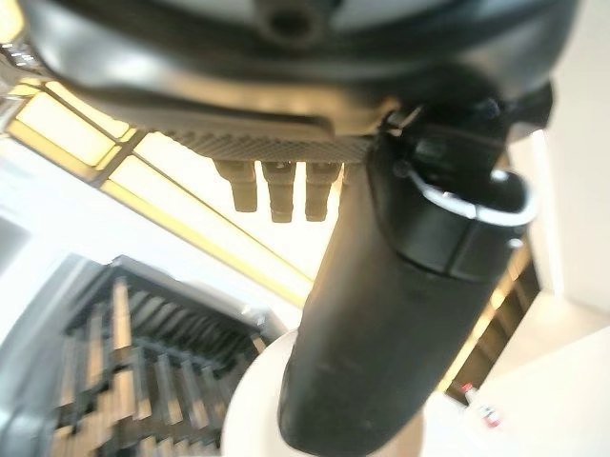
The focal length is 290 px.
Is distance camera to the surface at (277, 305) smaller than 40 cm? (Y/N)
N

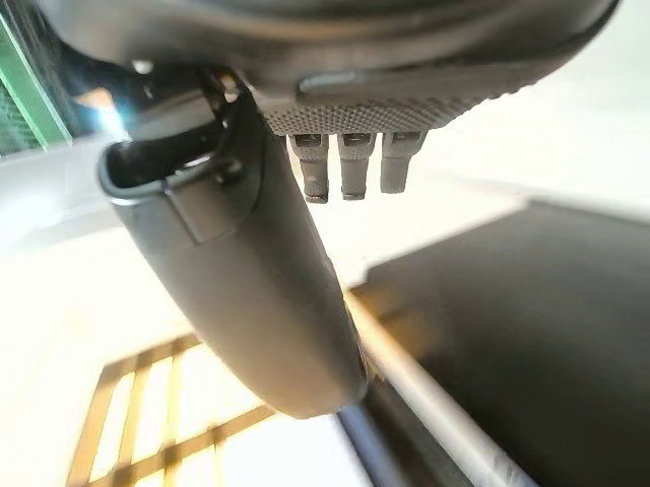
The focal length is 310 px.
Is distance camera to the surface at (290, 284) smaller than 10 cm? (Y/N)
Y

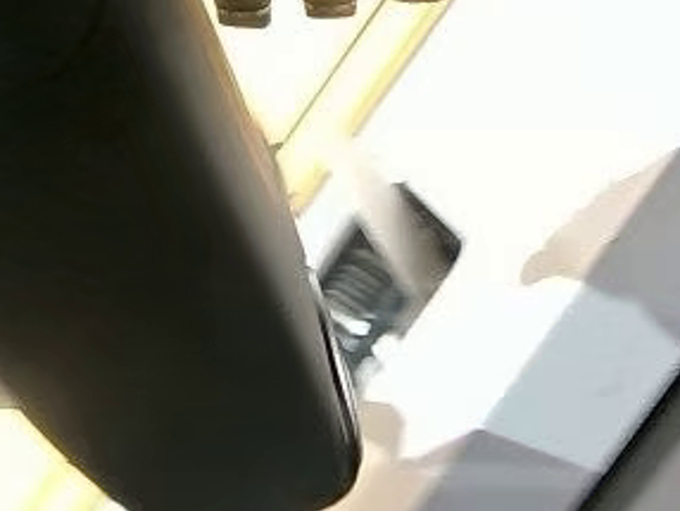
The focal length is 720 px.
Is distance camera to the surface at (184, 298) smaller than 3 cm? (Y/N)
N

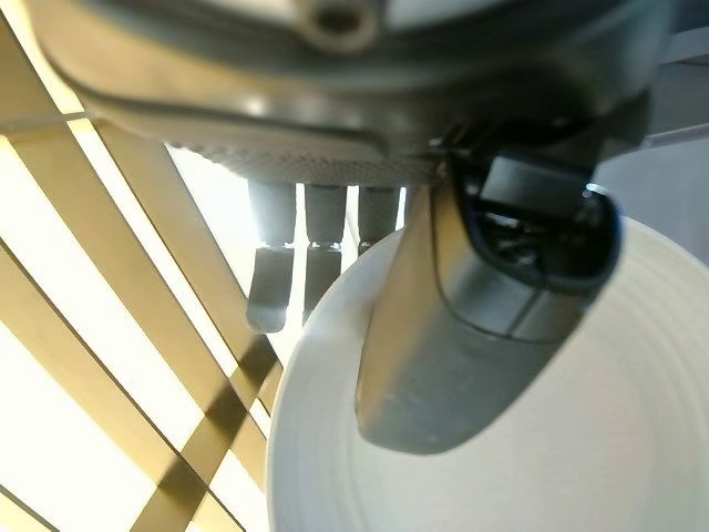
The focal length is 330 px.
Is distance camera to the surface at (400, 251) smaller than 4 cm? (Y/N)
N

